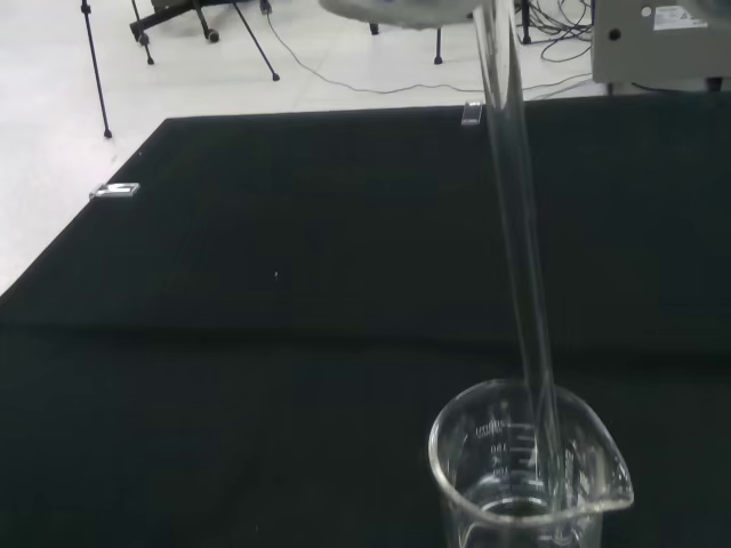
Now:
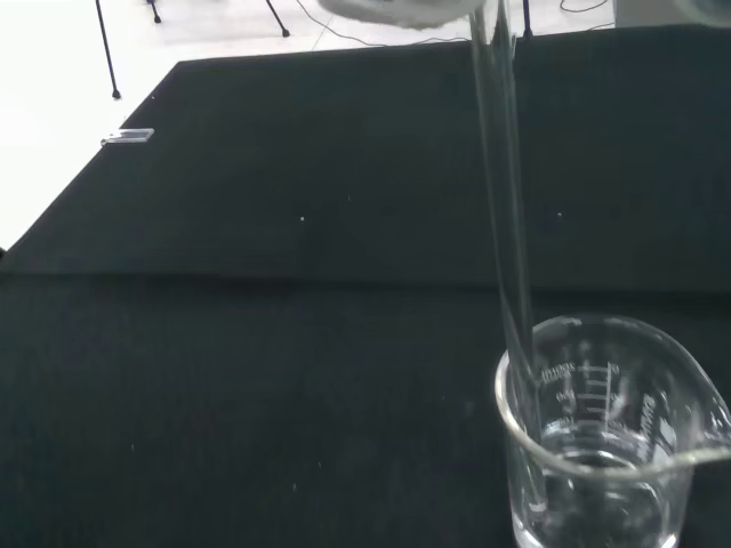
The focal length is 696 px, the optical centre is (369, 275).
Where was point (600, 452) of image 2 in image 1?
[530, 498]
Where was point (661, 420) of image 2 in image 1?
[580, 472]
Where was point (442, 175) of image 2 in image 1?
[407, 234]
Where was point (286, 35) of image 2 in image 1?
[276, 79]
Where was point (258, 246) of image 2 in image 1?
[234, 299]
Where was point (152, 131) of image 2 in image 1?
[138, 186]
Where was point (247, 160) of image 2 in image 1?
[227, 216]
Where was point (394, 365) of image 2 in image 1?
[355, 416]
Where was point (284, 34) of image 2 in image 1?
[275, 78]
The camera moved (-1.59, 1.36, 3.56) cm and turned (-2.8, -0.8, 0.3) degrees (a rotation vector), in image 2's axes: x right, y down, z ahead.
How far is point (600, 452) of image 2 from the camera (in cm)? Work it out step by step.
In image 1: (530, 498)
Lens distortion: small
With the camera's turn undone = (530, 498) rotated by (2.8, 0.8, -0.3) degrees = (539, 461)
Parallax in x = 539 - 600 = -61 px
Pixels from centre = 539 - 369 = 170 px
Depth = (focal length * move right - pixels from centre * move ahead) / parallax = (696 * (-1.59) - 170 * 3.56) / (-61) = (-1106.64 - 605.2) / (-61) = -1711.84 / (-61) = 28.1 cm
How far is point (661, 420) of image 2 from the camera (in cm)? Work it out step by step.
In image 1: (580, 472)
Lens distortion: small
With the camera's turn undone = (580, 472) rotated by (2.8, 0.8, -0.3) degrees = (589, 435)
Parallax in x = 589 - 661 = -72 px
Pixels from centre = 589 - 369 = 220 px
Depth = (focal length * move right - pixels from centre * move ahead) / parallax = (696 * (-1.59) - 220 * 3.56) / (-72) = (-1106.64 - 783.2) / (-72) = -1889.84 / (-72) = 26.2 cm
